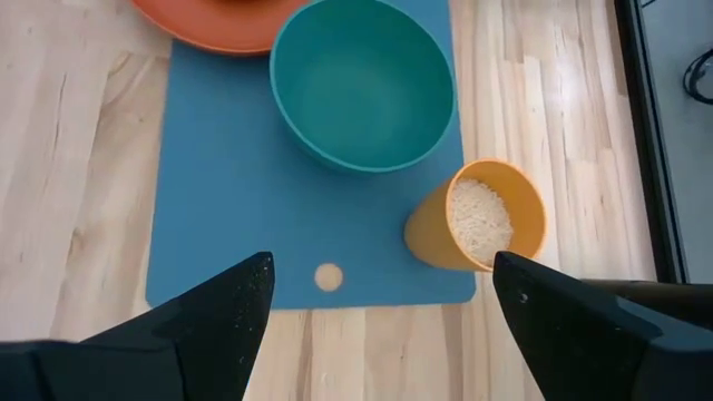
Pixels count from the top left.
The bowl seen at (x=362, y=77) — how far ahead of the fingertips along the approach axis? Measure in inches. 10.2 inches
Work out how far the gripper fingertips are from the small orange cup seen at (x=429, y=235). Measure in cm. 16.0 centimetres
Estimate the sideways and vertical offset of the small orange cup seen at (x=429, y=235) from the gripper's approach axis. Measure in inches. right: 1.7 inches and down: 2.3 inches
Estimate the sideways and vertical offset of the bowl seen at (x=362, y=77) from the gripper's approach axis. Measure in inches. left: 0.1 inches and up: 1.9 inches
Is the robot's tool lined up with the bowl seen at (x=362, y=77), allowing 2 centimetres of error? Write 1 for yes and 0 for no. 0
